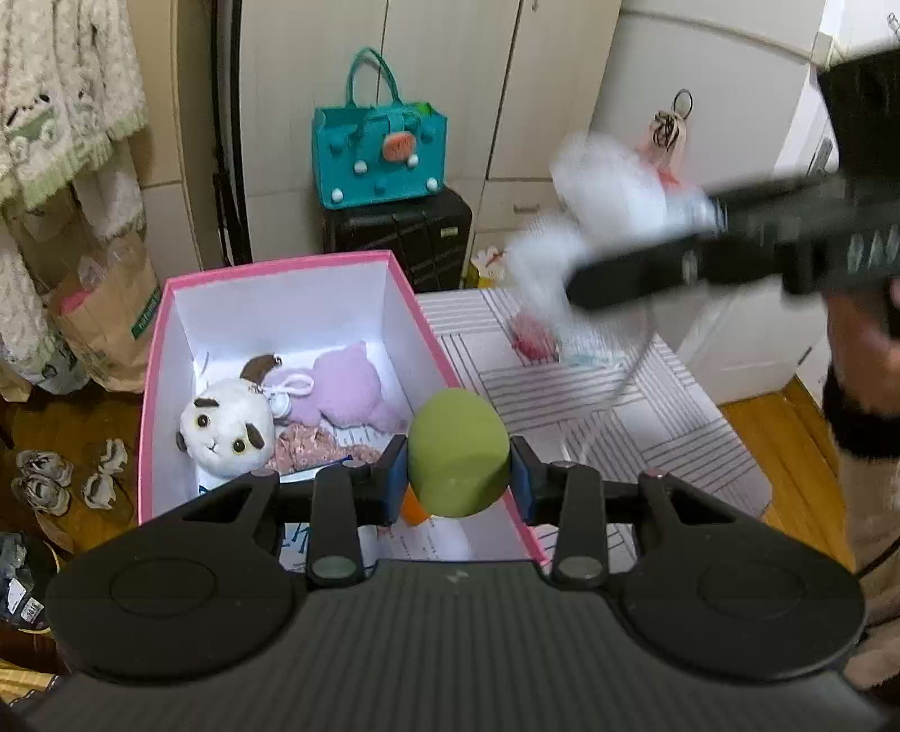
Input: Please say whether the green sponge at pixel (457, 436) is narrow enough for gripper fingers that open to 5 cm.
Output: yes
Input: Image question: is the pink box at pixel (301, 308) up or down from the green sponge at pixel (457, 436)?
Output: up
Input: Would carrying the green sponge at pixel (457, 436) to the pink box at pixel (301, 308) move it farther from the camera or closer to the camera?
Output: farther
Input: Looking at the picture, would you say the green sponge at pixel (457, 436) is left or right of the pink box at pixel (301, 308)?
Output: right
